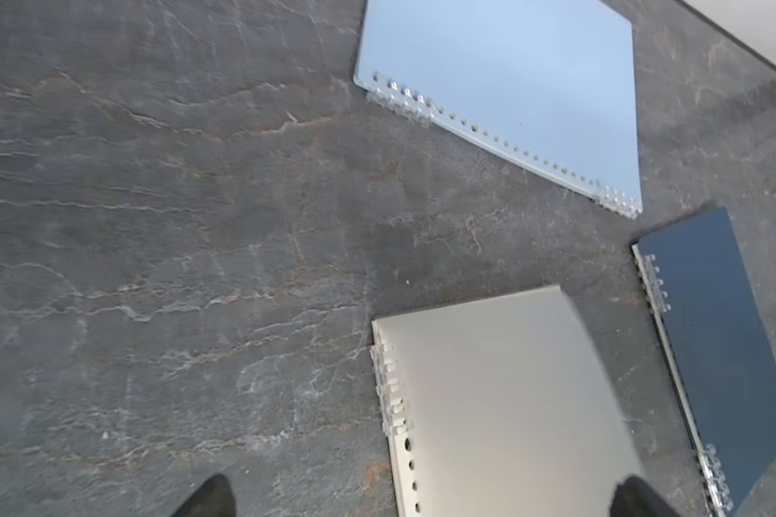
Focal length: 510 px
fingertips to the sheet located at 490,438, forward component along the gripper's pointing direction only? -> About 5.7 inches.
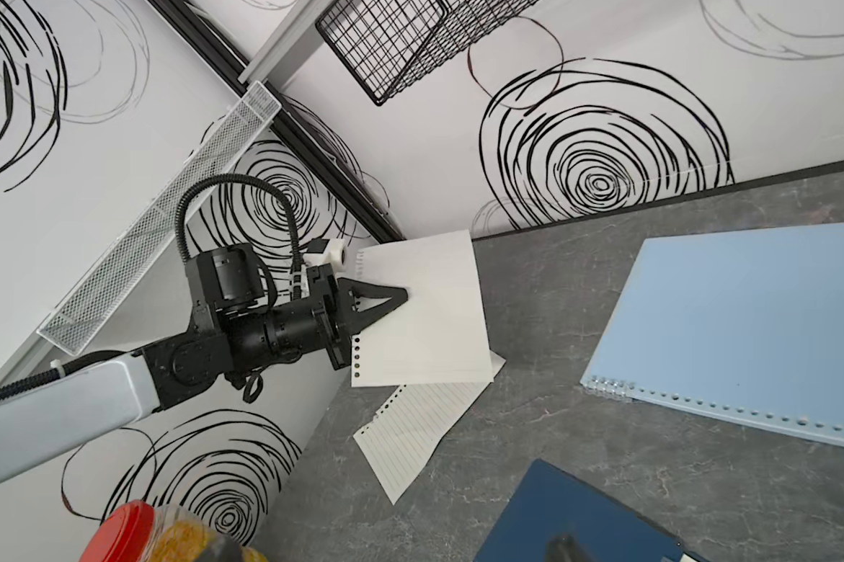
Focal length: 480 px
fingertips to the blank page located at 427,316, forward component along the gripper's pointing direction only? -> About 15.2 inches.
